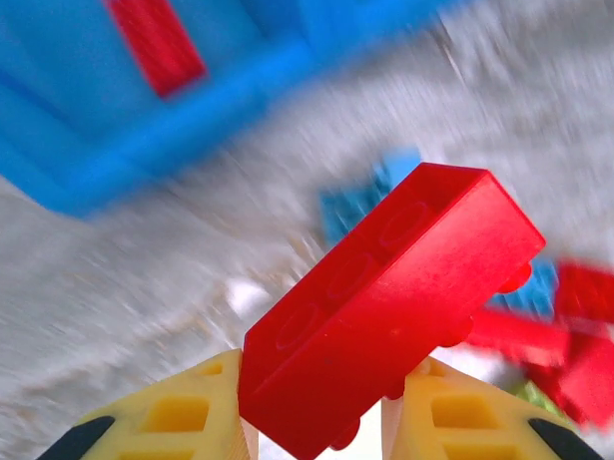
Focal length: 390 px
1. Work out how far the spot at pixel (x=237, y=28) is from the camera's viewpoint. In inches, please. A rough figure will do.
10 inches
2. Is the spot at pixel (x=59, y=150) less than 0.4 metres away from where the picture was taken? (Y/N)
Y
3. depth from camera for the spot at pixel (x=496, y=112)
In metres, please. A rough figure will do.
0.24 metres
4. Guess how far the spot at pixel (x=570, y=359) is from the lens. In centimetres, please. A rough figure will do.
19 centimetres
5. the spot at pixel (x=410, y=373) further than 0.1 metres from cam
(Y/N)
N
